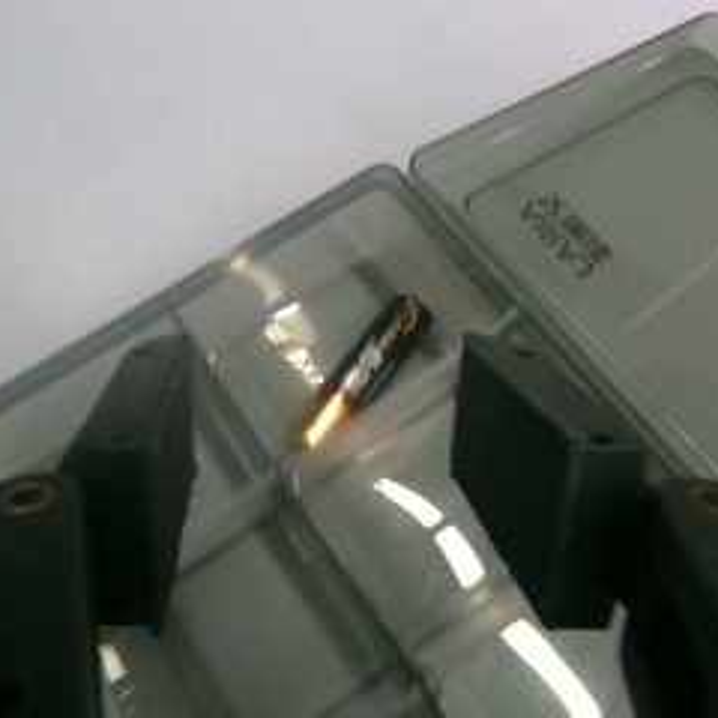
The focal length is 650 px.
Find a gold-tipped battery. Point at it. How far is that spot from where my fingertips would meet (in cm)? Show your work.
Where the fingertips would meet: pixel (316, 396), depth ≈ 11.2 cm
Gold-tipped battery: pixel (369, 366), depth ≈ 17.5 cm
Forward = object depth - fingertip depth = 17.5 - 11.2 = 6.3 cm
Right of the fingertips ≈ 1.9 cm
Down from the fingertips ≈ -0.4 cm
Straight-line distance = √(forward² + right² + down²) = √(6.3² + 1.9² + (-0.4)²) = 6.6 cm
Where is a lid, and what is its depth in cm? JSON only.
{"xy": [668, 201], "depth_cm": 19.4}
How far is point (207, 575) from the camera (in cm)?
16.4
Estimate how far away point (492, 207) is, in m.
0.187
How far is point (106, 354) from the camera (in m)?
0.154
